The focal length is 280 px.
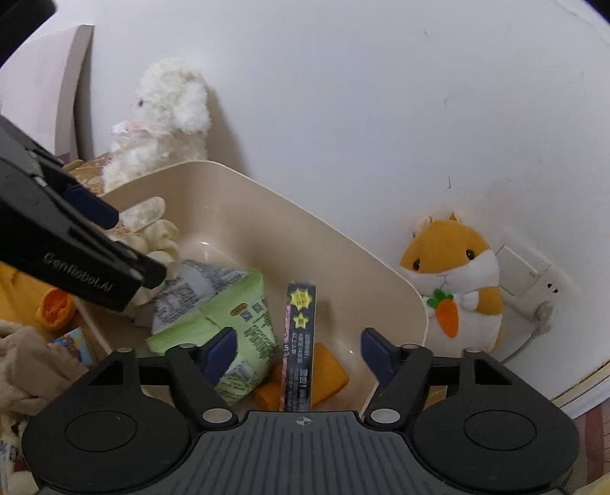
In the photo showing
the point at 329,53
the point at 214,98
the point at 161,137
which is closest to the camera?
the point at 329,53

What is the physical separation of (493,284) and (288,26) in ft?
1.212

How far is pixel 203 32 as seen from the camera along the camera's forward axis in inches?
10.52

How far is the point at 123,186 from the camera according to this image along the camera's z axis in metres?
0.229

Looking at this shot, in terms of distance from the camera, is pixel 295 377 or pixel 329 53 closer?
pixel 295 377

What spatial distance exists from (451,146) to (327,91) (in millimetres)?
149

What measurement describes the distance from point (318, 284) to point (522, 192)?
25.9 centimetres

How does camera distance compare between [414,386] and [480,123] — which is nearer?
[414,386]

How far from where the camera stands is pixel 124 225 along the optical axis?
252mm

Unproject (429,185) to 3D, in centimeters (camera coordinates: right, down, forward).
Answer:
(14.3, -9.4, 29.5)

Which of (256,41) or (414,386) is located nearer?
(414,386)

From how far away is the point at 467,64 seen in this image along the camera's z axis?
0.194 meters

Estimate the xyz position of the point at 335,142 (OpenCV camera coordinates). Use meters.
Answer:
(0.036, -0.147, 0.311)

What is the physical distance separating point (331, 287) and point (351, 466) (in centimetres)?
24.7

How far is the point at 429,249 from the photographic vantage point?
274 mm

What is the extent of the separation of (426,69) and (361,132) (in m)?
0.107

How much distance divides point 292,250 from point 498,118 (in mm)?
267

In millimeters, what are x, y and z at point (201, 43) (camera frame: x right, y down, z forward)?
(-140, -305, 279)

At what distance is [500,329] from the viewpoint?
10.37 inches

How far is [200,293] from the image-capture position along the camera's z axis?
0.764 feet

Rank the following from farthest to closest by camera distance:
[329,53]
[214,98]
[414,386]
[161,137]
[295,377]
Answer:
[214,98] → [161,137] → [329,53] → [295,377] → [414,386]

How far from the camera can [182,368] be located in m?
0.077

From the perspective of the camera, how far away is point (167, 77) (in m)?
0.247
